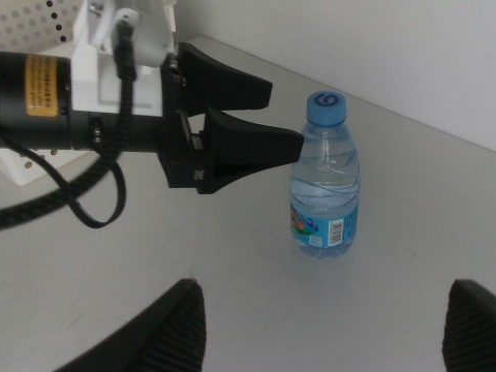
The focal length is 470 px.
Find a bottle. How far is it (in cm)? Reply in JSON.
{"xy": [324, 190], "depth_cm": 38.9}
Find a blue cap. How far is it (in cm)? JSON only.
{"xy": [327, 101], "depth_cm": 36.6}
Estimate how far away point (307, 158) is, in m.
0.380
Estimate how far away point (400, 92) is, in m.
0.624
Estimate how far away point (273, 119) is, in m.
0.660
